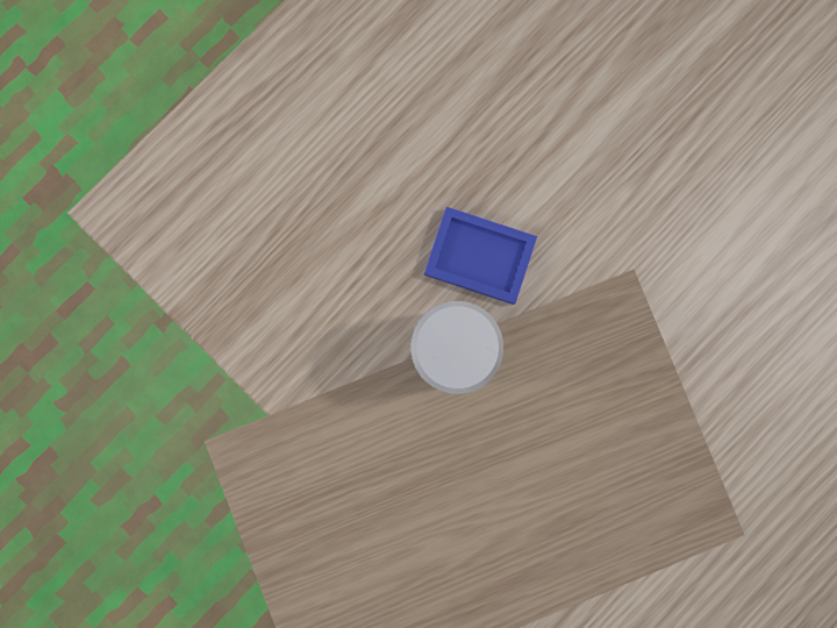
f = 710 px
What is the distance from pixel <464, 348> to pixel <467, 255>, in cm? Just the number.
14.2
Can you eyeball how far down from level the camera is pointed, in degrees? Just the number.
87
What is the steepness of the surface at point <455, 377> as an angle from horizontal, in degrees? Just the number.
0
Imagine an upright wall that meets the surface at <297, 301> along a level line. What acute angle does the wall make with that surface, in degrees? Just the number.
90
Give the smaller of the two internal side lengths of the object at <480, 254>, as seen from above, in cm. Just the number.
4.7
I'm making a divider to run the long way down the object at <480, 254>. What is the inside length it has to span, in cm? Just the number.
6.8
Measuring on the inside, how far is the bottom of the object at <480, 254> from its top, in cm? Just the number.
0.8
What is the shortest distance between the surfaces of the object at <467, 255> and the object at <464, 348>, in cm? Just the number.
2.0
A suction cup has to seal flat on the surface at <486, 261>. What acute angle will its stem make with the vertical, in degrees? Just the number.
0
